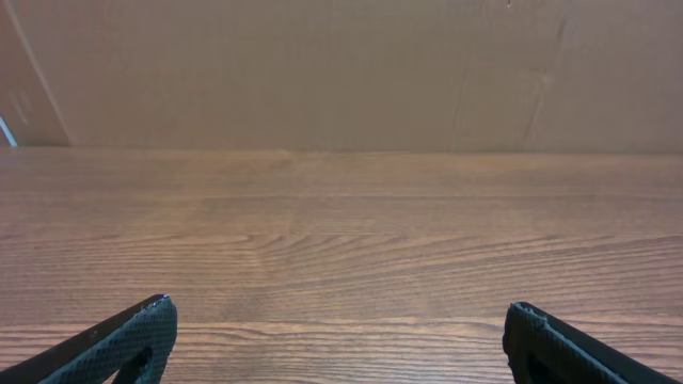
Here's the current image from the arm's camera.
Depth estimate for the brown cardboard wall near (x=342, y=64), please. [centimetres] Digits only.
54.4
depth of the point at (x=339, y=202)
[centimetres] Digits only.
47.1
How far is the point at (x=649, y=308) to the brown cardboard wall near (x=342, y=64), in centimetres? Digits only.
48.0
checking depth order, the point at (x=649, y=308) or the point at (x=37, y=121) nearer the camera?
point at (x=649, y=308)
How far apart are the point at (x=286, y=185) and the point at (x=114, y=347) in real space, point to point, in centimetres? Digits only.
44.0
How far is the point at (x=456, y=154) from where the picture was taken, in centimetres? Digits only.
62.8
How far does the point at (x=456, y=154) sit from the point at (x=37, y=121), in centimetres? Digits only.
72.0
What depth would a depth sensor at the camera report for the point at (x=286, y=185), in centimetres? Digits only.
50.7
